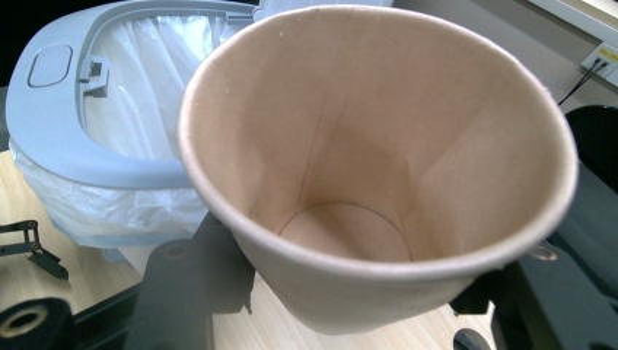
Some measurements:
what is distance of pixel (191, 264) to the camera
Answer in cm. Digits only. 6.5
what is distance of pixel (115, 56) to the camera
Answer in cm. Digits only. 24.8
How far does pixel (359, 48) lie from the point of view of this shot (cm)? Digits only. 9.2
